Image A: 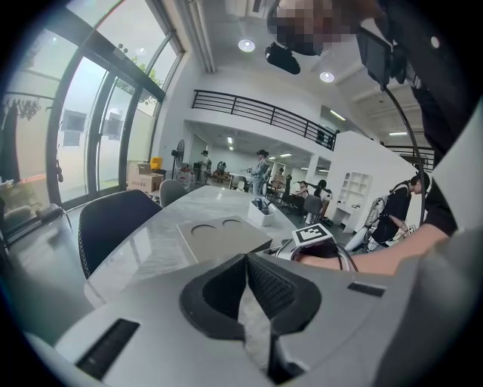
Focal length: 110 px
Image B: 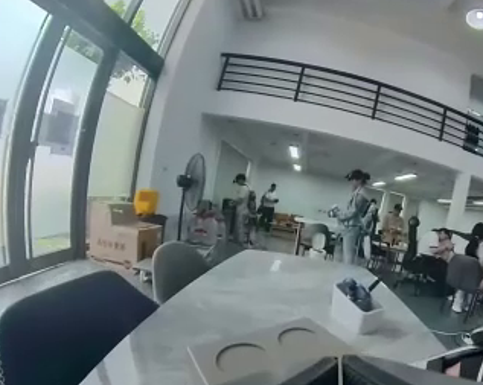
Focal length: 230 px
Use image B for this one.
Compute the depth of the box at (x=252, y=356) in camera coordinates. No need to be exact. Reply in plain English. Its depth is about 0.3 m.
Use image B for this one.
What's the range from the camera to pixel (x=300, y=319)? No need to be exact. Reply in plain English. Its depth is about 0.4 m.
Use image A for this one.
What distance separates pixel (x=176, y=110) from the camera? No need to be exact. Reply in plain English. Roughly 2.7 m.
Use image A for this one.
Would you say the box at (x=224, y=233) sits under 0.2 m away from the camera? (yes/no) no
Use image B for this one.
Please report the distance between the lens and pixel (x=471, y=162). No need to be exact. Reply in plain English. 2.9 m or so.
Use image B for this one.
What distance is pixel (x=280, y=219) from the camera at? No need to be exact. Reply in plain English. I'd estimate 6.9 m.
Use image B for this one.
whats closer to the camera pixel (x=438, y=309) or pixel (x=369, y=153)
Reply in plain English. Going with pixel (x=438, y=309).
